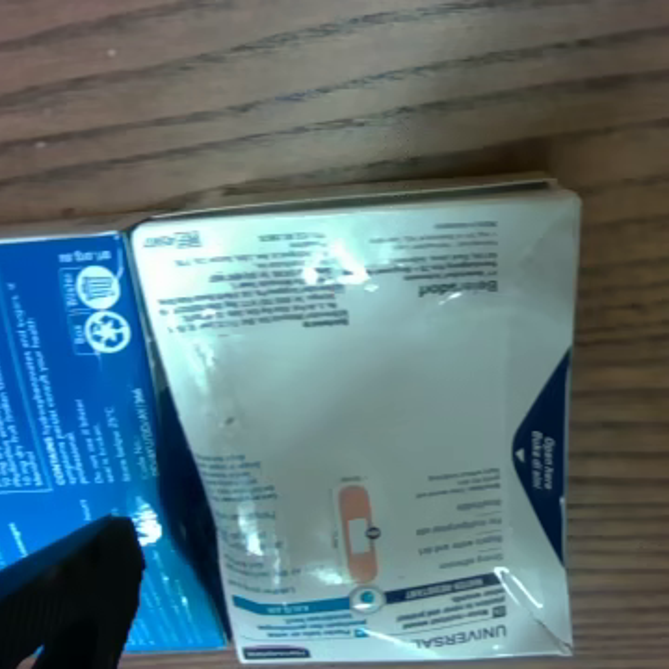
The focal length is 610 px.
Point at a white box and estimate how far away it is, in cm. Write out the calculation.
Location: (359, 313)
Endpoints: (186, 432), (566, 415)
Size in the image = √((566 - 186)² + (432 - 415)²) = 380 px
True size ≈ 7.5 cm
Depth = focal length · true size / size in the image = 610 · 7.5 / 380 = 12.0 cm
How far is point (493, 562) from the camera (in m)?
0.133
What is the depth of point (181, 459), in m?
0.143
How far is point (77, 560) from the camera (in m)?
0.080
